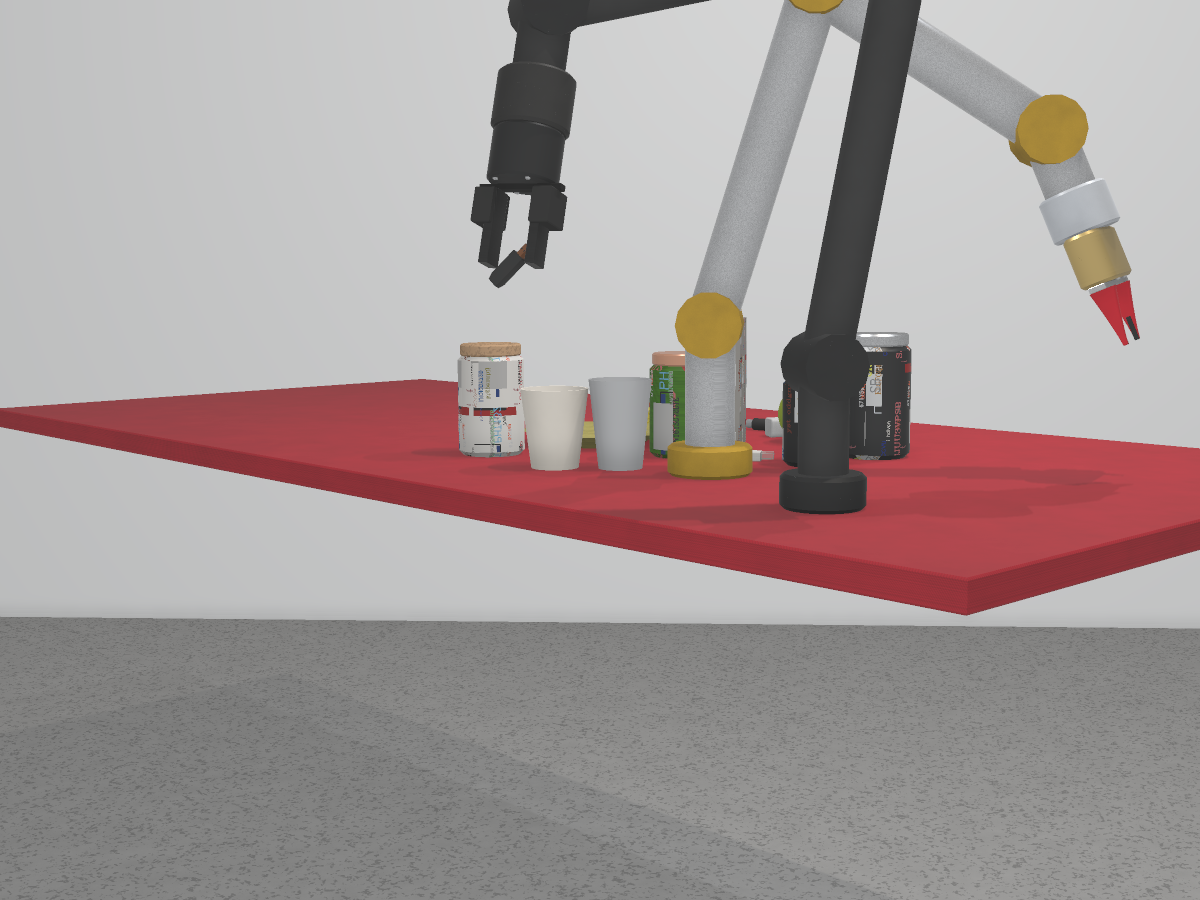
The distance between the lens and the cup located at (554, 425) is 1.76m.
Looking at the plug located at (508, 267) and the spot at (697, 295), the one further back is the spot at (697, 295).
Given the spot at (97, 471) and the jar located at (882, 399), the farther one from the lens is the spot at (97, 471).
The photo places the spot at (222, 227) at a depth of 4.38m.
The distance from the camera to the spot at (515, 168) is 1.38m.
Relative to the camera, the spot at (686, 598) is deeper than the spot at (879, 456) by 2.58m.
